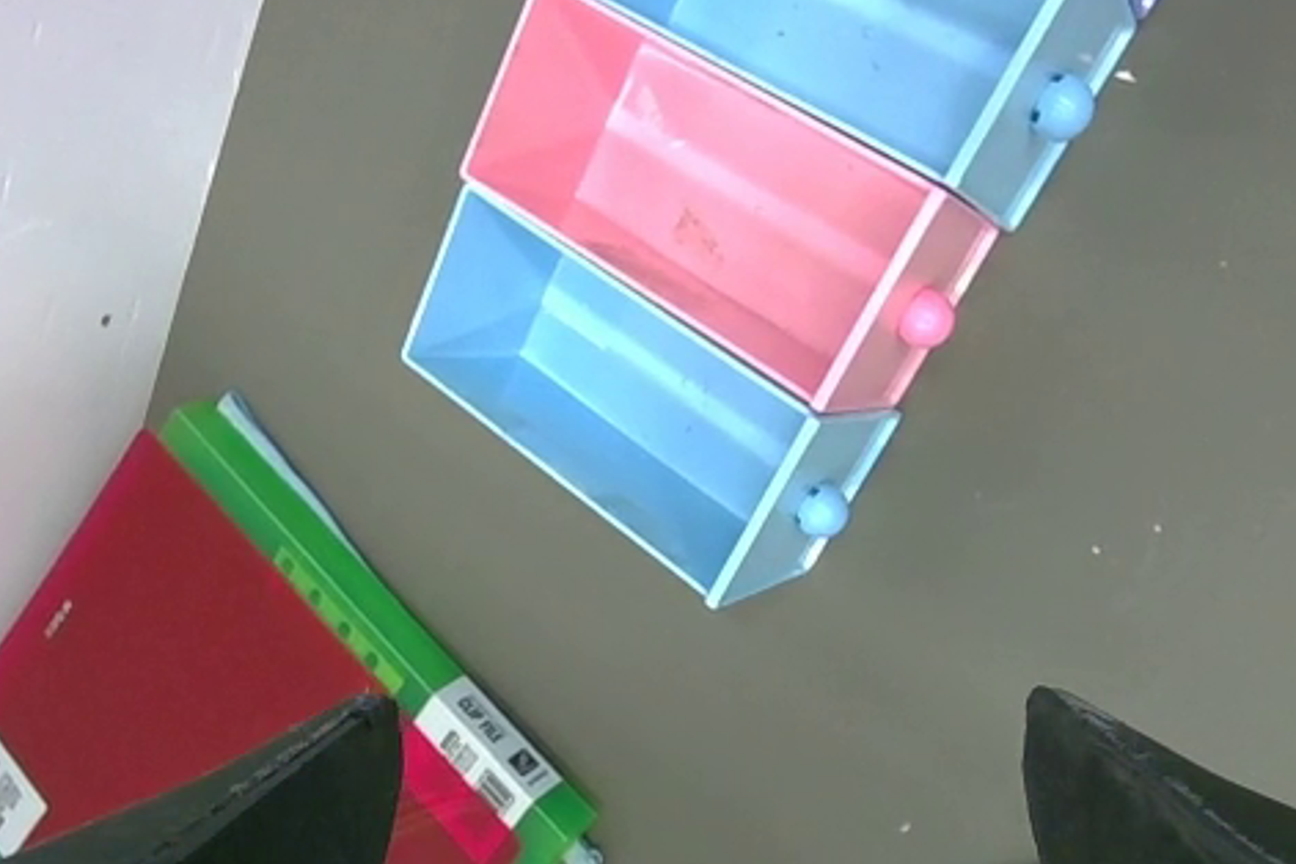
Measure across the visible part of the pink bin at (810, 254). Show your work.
Physical span ≈ 18.3 cm
Opposite edges: (494, 90), (944, 334)
Span in pixels = √((944 − 494)² + (334 − 90)²) = 512 px
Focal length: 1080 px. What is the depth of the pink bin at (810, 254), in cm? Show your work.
Depth = focal length × physical span ÷ span in pixels = 1080 × 18.3 ÷ 512 = 38.6 cm
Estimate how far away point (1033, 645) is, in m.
0.387
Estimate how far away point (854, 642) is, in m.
0.420
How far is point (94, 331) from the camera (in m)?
0.559
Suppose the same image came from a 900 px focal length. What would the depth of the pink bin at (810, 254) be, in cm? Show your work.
Depth = focal length × physical span ÷ span in pixels = 900 × 18.3 ÷ 512 = 32.2 cm
